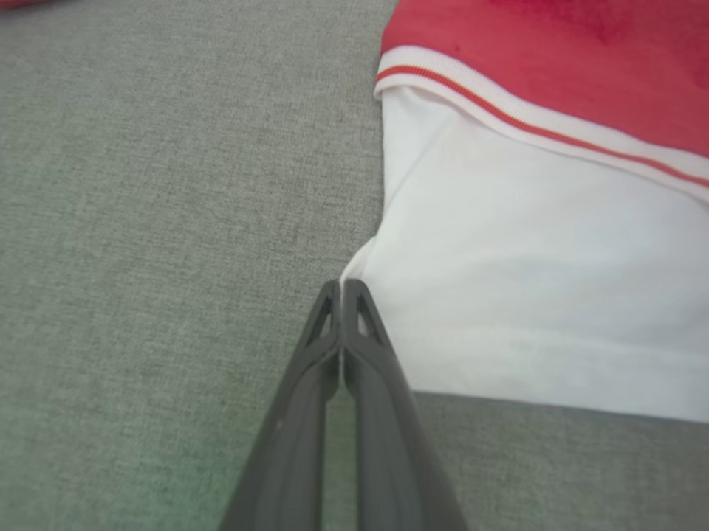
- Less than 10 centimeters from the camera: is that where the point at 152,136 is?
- no
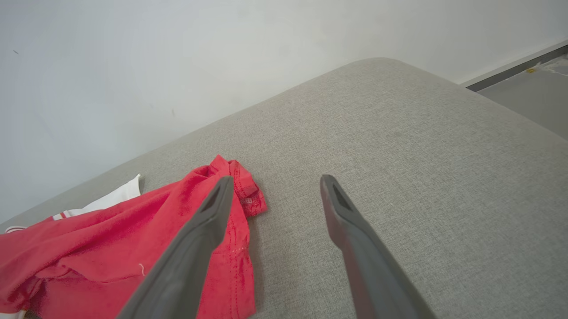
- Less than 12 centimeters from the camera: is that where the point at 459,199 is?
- no
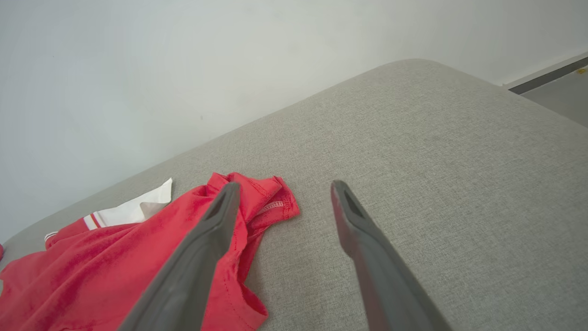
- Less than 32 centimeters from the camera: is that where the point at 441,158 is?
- yes
